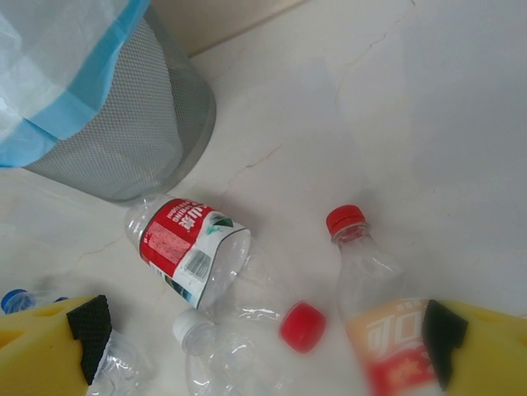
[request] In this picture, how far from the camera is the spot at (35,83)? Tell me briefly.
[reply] 210 mm or so.
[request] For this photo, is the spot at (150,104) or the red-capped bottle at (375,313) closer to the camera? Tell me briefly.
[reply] The red-capped bottle at (375,313), I think.
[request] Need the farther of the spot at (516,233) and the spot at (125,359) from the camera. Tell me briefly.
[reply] Farther: the spot at (125,359)
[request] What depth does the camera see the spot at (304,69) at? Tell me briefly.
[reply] About 383 mm.
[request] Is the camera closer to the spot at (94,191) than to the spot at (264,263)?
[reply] no
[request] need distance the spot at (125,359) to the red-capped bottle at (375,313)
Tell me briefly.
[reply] Approximately 257 mm.
